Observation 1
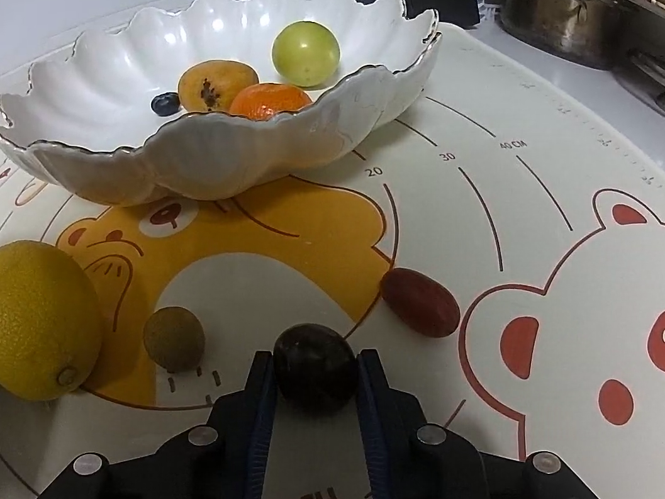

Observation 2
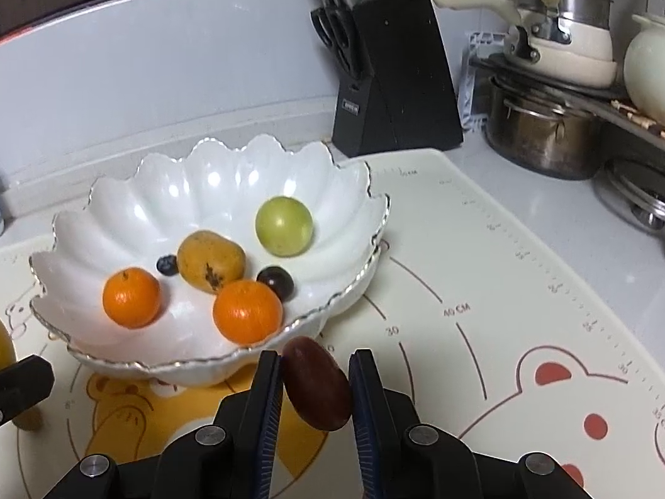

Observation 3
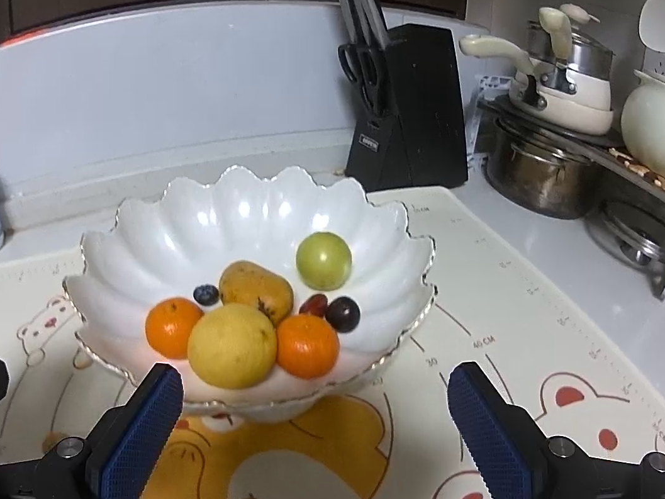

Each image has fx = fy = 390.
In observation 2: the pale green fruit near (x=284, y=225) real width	49 millimetres
